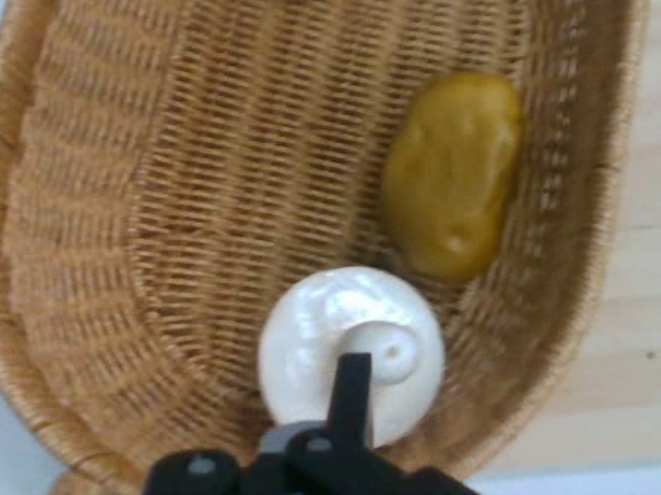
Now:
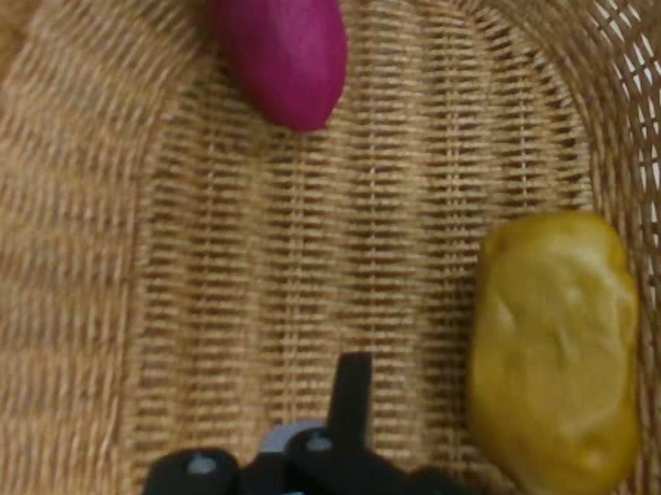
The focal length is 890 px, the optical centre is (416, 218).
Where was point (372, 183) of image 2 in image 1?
[358, 33]
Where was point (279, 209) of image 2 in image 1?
[283, 39]
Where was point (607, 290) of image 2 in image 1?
[495, 130]
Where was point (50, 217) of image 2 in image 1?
[113, 8]
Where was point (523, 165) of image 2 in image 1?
[476, 42]
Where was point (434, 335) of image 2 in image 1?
[378, 153]
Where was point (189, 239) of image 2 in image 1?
[212, 47]
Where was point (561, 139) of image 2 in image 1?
[510, 28]
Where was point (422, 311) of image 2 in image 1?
[373, 135]
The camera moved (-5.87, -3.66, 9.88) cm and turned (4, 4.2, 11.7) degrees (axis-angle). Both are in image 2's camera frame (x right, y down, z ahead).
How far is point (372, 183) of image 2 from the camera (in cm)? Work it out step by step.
Match in image 1: (358, 33)
Lens distortion: small
Corrected for the turn = (358, 33) rotated by (-4, -4.2, -11.7) degrees = (263, 117)
Parallax in x = 263 - 372 = -109 px
Pixels from centre = 263 - 416 = -153 px
Depth = (focal length * move right - pixels from centre * move ahead) / parallax = (890 * (-5.87) - (-153) * 9.88) / (-109) = (-5224.3 - (-1511.64)) / (-109) = -3712.66 / (-109) = 34.1 cm
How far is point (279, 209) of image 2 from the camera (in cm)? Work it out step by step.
Match in image 1: (283, 39)
Lens distortion: small
Corrected for the turn = (283, 39) rotated by (-4, -4.2, -11.7) degrees = (190, 138)
Parallax in x = 190 - 279 = -89 px
Pixels from centre = 190 - 416 = -226 px
Depth = (focal length * move right - pixels from centre * move ahead) / parallax = (890 * (-5.87) - (-226) * 9.88) / (-89) = (-5224.3 - (-2232.88)) / (-89) = -2991.42 / (-89) = 33.6 cm
